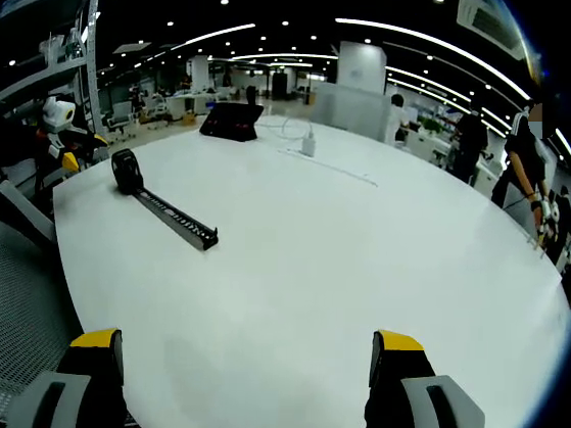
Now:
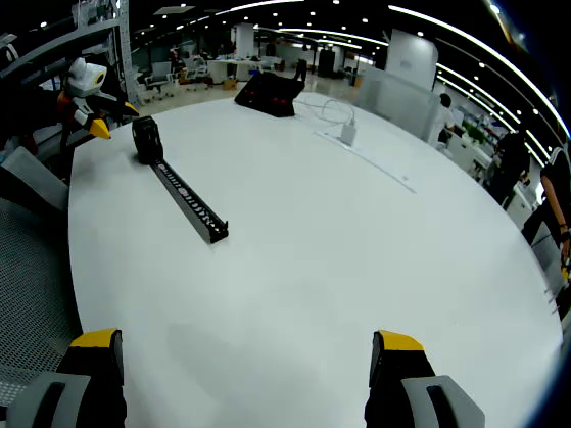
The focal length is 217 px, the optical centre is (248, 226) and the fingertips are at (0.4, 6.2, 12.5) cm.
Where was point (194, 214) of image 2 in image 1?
[184, 228]
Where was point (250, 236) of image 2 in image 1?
[238, 241]
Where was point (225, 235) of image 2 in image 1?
[216, 241]
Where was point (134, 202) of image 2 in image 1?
[122, 226]
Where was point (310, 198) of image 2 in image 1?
[284, 204]
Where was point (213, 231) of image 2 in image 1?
[205, 239]
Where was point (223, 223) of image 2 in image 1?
[212, 231]
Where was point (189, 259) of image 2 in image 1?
[183, 268]
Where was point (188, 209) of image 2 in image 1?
[177, 226]
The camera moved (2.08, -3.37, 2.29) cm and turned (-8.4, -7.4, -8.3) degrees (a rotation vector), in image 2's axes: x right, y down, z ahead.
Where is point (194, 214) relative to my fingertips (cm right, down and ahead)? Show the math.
Match in image 1: (184, 228)
Lens distortion: small
With the camera's turn undone = (184, 228) rotated by (8.4, 7.4, 8.3) degrees = (216, 189)
Shift in y = 189 - 214 = -25 px
Pixels from centre = 189 - 226 = -37 px
Depth = (focal length * move down - pixels from centre * move ahead) / shift = (217 * (-3.37) - (-37) * 2.29) / (-25) = (-731.29 - (-84.73)) / (-25) = -646.56 / (-25) = 25.9 cm
Right of the camera: about -6.5 cm
Down from the camera: about -1.6 cm
Offset = (right, down, depth) - fingertips = (-6.5, -1.6, 25.9) - (0.4, 6.2, 12.5) = (-6.9, -7.8, 13.4) cm
Would closing now pinch that exact spot? no
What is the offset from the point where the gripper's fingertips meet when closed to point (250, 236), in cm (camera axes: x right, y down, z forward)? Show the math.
Match in image 1: (238, 241)
Lens distortion: small
With the camera's turn undone = (238, 241) rotated by (8.4, 7.4, 8.3) degrees = (266, 210)
Shift in y = 210 - 236 = -26 px
Pixels from centre = 210 - 226 = -16 px
Depth = (focal length * move down - pixels from centre * move ahead) / shift = (217 * (-3.37) - (-16) * 2.29) / (-26) = (-731.29 - (-36.64)) / (-26) = -694.65 / (-26) = 26.7 cm
Right of the camera = (x - centre x) * depth / focal length = (250 - 248) * 26.7 / 217 = 0.2 cm
Down from the camera = (y - centre y) * depth / focal length = (236 - 226) * 26.7 / 217 = 1.2 cm
Offset = (right, down, depth) - fingertips = (0.2, 1.2, 26.7) - (0.4, 6.2, 12.5) = (-0.2, -5.0, 14.2) cm
Would closing now pinch that exact spot? no
